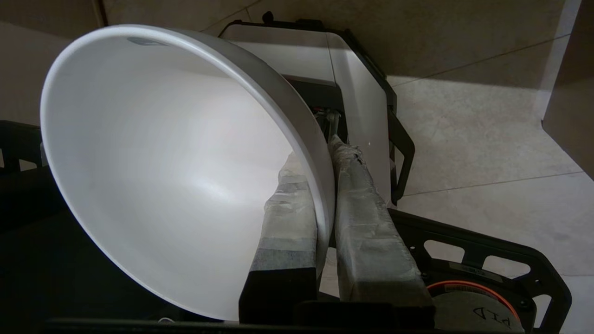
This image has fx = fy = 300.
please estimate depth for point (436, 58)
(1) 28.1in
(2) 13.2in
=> 1
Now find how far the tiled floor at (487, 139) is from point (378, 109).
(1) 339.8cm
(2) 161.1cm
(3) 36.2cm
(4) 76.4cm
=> 3
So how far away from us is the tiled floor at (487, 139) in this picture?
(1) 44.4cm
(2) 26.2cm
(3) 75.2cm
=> 3
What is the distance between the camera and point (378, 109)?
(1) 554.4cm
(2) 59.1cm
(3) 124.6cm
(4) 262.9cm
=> 2
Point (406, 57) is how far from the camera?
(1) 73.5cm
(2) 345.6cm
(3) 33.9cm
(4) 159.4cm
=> 1
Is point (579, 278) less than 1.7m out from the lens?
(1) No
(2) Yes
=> 2
